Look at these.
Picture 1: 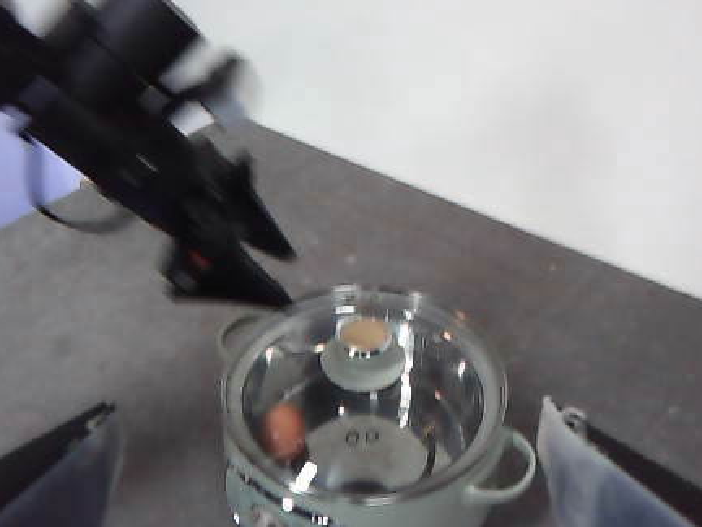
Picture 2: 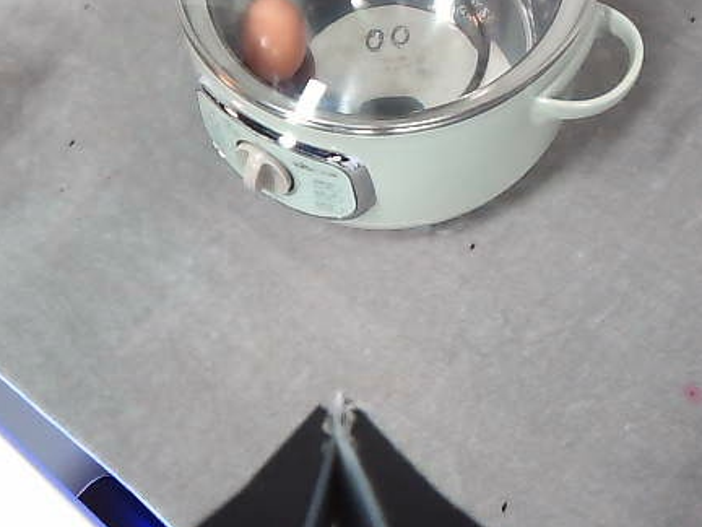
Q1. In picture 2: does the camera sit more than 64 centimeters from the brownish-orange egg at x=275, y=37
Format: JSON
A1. {"answer": false}

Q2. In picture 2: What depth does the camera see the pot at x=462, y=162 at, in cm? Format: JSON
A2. {"answer_cm": 40.5}

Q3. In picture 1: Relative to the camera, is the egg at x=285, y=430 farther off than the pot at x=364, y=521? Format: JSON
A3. {"answer": true}

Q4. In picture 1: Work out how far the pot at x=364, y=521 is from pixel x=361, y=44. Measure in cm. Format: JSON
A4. {"answer_cm": 69.4}

